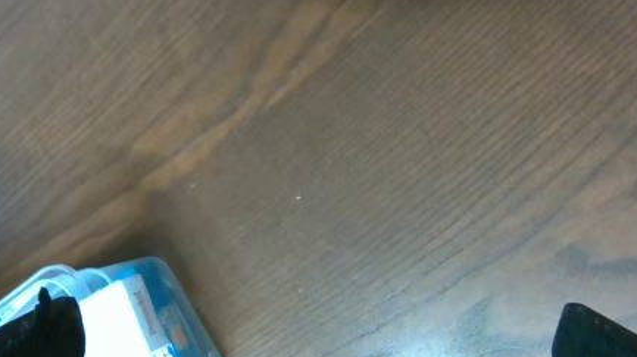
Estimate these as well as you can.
Depth reading at the point at (22, 328)?
=> 3.1 inches
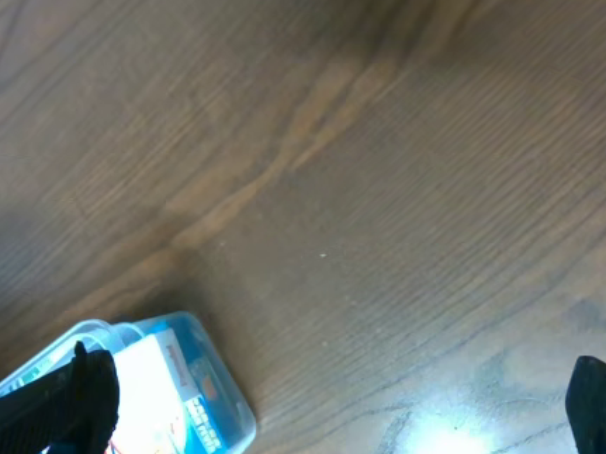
Depth reading at the point at (602, 0)?
=> 10.0 inches
